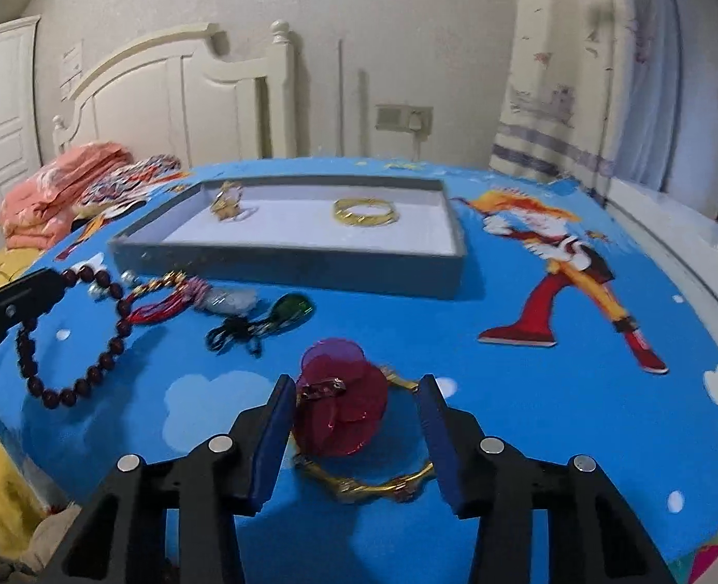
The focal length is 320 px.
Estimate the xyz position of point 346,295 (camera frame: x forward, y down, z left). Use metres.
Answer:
(0.203, 0.002, 0.008)

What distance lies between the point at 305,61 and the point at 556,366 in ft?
3.519

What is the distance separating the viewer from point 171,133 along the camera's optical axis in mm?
986

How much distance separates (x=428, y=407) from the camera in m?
0.095

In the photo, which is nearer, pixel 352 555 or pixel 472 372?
pixel 352 555

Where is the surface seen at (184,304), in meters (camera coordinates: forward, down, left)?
(0.192, 0.007, 0.117)

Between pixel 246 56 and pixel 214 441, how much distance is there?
119.3 centimetres

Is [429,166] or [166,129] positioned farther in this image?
[166,129]

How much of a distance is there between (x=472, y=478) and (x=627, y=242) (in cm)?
40.7

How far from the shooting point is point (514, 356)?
0.158 metres

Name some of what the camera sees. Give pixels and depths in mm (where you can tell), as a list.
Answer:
- gold bangle (373, 488)
- dark red bead bracelet (70, 337)
- red flower clip (342, 404): 104 mm

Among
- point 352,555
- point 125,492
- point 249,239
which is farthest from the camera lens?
point 249,239

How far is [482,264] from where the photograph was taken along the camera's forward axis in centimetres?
23.8

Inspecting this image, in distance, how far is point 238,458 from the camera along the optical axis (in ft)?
0.221

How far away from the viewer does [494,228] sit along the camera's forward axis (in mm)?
297

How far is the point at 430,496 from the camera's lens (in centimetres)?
10.0

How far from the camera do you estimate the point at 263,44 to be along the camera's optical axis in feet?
2.627

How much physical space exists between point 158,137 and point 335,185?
1155 mm
